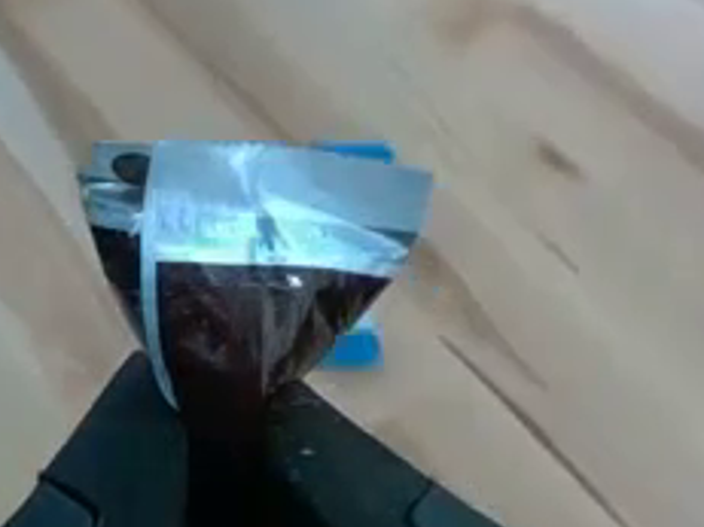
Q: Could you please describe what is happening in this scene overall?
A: A black two-fingered gripper is pinching a shiny wrapper with a dark brown part and a silvery end. Behind it, a partly hidden blue item rests on a light wooden surface.
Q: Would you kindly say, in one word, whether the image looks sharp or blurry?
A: Blurry
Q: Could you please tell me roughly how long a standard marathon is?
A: About 42.2 kilometres
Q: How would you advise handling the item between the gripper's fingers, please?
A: Grip it gently, without crushing it.
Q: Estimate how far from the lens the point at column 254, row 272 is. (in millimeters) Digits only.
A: 88
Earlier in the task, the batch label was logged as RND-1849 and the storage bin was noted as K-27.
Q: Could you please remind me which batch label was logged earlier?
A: The batch label logged earlier was RND-1849.
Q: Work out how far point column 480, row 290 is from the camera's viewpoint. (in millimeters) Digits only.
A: 397
